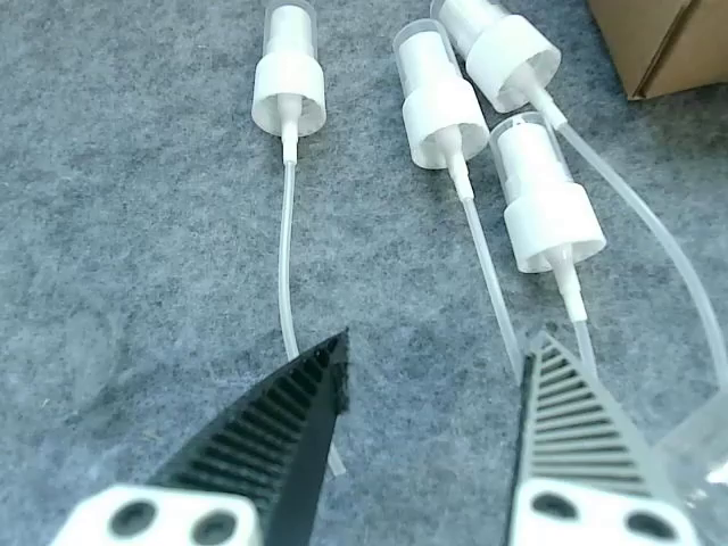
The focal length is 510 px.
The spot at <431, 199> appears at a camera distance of 0.162 m.
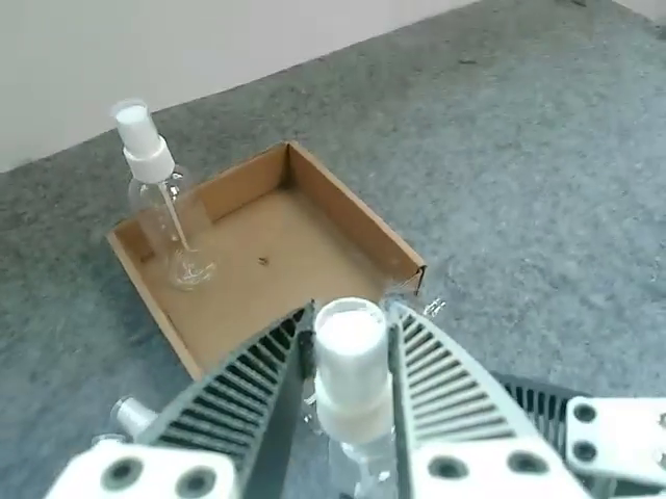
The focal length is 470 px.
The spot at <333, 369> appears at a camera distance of 0.126 m.
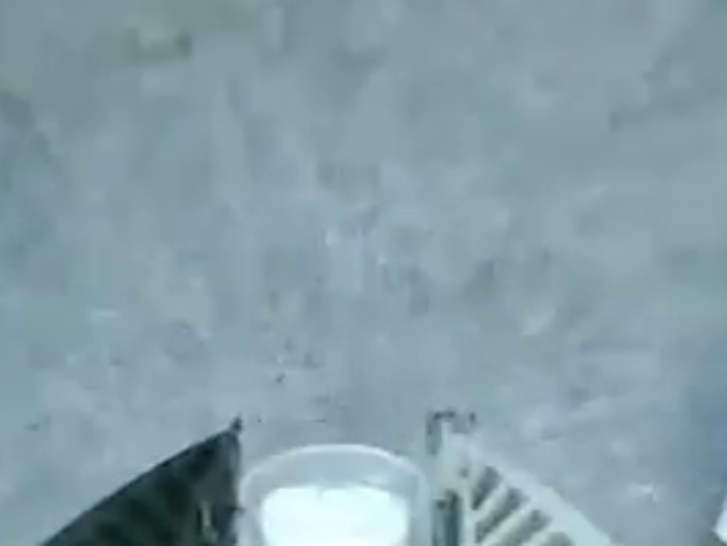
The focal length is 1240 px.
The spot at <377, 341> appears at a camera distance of 0.224 m.
